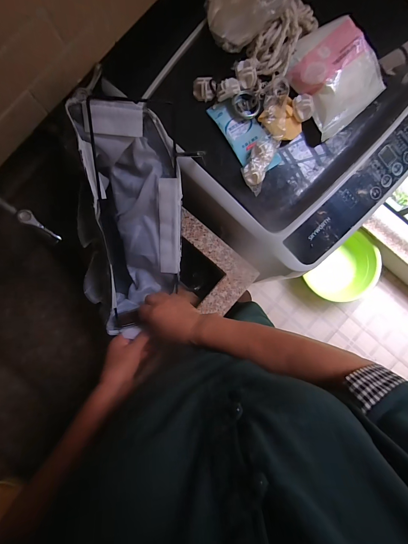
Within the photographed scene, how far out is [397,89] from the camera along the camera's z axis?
417 mm

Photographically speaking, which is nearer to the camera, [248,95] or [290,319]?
[248,95]

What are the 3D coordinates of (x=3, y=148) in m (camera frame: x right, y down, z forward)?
(-0.290, -0.179, 0.373)

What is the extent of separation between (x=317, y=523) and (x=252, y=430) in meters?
0.059

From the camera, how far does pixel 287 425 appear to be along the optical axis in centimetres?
19.4

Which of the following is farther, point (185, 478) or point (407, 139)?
point (407, 139)

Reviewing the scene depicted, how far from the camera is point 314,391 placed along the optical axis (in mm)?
232

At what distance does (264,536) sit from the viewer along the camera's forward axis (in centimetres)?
14.6

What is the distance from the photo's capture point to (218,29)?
407 millimetres

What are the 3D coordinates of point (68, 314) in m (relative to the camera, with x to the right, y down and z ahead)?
(-0.363, 0.114, 0.693)

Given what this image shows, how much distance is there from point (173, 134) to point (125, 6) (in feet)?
0.578

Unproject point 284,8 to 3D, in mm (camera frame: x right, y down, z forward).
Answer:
(113, -372, 362)

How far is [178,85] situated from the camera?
0.439m

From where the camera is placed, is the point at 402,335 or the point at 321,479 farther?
the point at 402,335

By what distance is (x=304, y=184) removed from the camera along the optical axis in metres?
0.433

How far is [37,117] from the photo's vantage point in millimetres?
386

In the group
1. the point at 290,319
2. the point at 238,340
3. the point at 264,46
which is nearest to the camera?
the point at 238,340

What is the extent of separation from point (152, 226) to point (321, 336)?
1.123 meters

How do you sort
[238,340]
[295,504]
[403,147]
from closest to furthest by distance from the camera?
[295,504], [238,340], [403,147]

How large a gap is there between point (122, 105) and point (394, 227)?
3.926 ft

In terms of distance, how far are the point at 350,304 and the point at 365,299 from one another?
2.88 inches

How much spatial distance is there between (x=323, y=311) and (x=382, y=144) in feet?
3.142

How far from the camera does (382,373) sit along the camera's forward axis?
256 mm
